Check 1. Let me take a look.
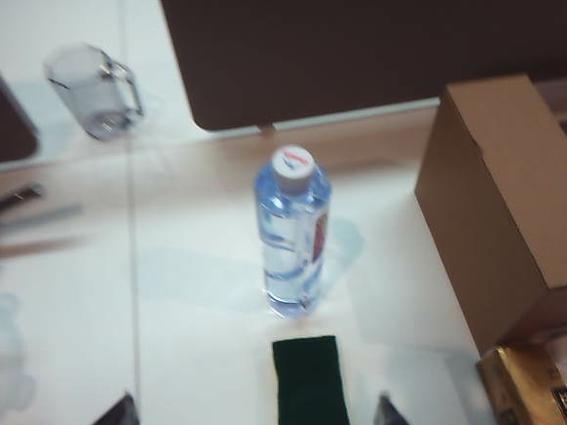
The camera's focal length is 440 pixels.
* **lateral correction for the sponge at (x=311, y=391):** Right.
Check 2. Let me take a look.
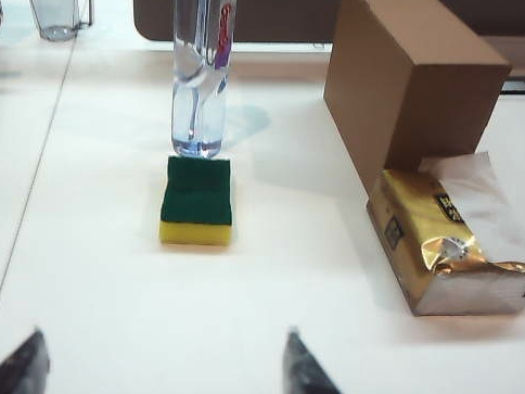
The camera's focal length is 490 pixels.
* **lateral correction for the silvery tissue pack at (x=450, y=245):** Right.
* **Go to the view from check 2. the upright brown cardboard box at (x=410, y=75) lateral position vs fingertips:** Right 0.19 m.
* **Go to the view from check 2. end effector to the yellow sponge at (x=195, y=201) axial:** 0.34 m.
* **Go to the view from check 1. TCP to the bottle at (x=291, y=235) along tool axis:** 0.25 m.
